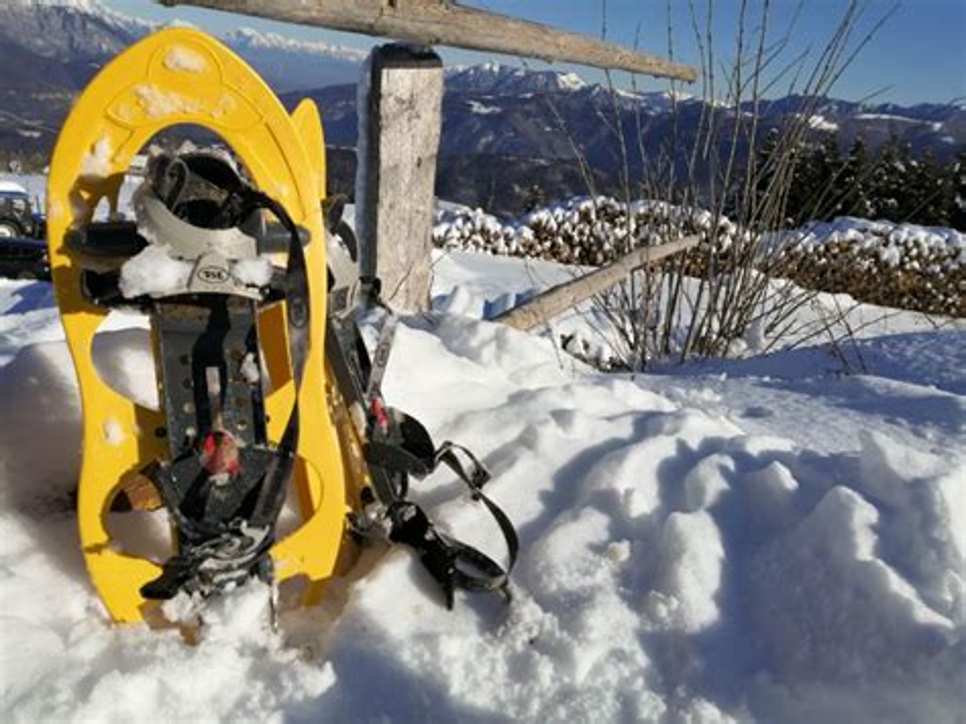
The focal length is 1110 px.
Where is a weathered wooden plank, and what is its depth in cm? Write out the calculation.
Pixel: (398, 172)
Endpoints: (398, 306), (400, 45)
Apparent span = √((400 - 398)² + (306 - 45)²) = 261 px
True span ≈ 42.5 cm
Distance = focal length × true span / apparent span = 1110 × 42.5 / 261 = 180.7 cm
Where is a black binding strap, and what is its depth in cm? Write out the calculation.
Pixel: (255, 533)
Endpoints: (206, 594), (296, 227)
Apparent span = √((296 - 206)² + (594 - 227)²) = 378 px
True span ≈ 34.7 cm
Distance = focal length × true span / apparent span = 1110 × 34.7 / 378 = 101.9 cm
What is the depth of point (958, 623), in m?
0.991
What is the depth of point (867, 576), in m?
1.031
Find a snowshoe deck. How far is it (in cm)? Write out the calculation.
Pixel: (149, 433)
Endpoints: (141, 616), (170, 29)
Apparent span = √((170 - 141)² + (616 - 29)²) = 588 px
True span ≈ 55.0 cm
Distance = focal length × true span / apparent span = 1110 × 55.0 / 588 = 103.8 cm
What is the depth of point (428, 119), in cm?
183.1
